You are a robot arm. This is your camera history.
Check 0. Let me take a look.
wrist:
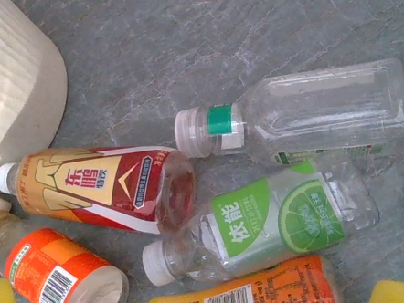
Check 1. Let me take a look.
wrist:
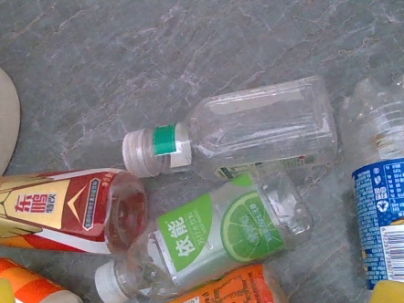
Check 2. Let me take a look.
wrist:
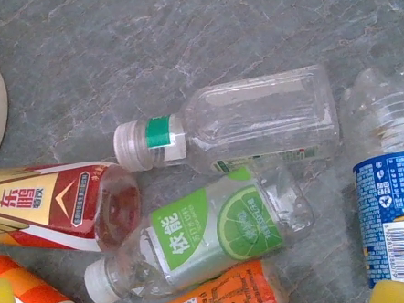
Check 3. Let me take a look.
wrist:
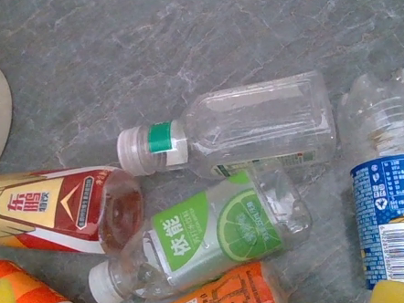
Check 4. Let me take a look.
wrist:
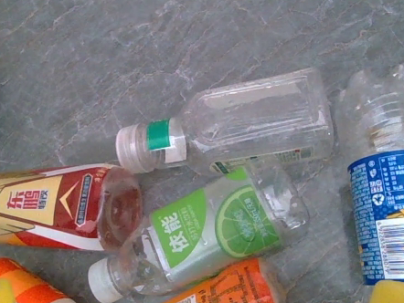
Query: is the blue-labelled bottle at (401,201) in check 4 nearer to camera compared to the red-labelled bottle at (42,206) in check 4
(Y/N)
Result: Y
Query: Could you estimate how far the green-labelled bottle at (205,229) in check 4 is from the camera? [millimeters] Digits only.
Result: 230
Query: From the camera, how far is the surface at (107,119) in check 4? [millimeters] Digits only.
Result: 352
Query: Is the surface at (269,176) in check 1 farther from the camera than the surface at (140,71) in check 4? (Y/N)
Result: N
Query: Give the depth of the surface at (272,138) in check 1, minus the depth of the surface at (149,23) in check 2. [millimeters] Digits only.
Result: -118
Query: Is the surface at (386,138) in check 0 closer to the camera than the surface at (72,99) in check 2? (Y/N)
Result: Y
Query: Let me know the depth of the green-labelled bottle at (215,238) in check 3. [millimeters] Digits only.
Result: 227
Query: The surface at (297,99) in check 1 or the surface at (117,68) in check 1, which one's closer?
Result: surface at (297,99) in check 1
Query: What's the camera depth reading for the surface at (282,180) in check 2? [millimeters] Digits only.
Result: 228
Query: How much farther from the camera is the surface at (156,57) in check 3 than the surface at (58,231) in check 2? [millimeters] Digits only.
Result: 121
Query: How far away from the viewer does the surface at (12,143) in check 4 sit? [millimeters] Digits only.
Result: 374
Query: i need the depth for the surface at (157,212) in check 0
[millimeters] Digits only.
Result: 247
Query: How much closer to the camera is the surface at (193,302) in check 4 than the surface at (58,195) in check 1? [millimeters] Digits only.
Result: 47
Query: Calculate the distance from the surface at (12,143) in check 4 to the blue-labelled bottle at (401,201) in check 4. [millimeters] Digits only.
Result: 360
